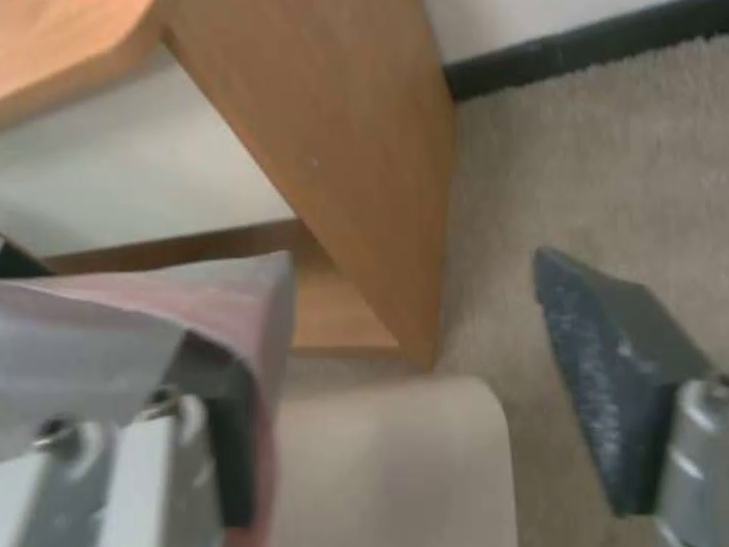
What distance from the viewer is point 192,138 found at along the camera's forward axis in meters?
0.346

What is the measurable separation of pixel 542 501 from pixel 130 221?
1.489 feet

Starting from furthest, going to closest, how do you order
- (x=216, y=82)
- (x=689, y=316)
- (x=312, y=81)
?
(x=689, y=316) > (x=312, y=81) > (x=216, y=82)

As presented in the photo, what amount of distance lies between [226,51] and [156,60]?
43 millimetres

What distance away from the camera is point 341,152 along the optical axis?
1.413ft

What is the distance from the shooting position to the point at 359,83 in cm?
46.6

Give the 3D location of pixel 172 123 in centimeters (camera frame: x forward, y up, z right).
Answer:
(33.6, 7.8, -13.1)

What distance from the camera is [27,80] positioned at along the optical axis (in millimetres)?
306

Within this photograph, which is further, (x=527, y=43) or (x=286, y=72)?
(x=527, y=43)

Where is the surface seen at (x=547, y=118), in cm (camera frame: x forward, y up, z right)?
(64.6, 15.7, 24.6)

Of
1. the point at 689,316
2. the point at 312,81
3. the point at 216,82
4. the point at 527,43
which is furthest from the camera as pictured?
the point at 527,43

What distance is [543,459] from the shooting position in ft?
1.658

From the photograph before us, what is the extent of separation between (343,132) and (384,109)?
0.305ft

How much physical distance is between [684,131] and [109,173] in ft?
1.990

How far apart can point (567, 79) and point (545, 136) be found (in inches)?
2.80

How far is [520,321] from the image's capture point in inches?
22.38

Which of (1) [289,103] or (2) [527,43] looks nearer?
(1) [289,103]

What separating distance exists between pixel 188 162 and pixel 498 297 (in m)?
0.381

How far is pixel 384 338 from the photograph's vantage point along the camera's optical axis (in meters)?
0.563

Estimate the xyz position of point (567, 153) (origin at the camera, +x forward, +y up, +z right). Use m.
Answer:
(0.615, 0.116, 0.261)

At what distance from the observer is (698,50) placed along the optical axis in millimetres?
579

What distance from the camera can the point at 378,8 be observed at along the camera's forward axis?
0.509 metres

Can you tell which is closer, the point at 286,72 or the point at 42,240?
the point at 286,72
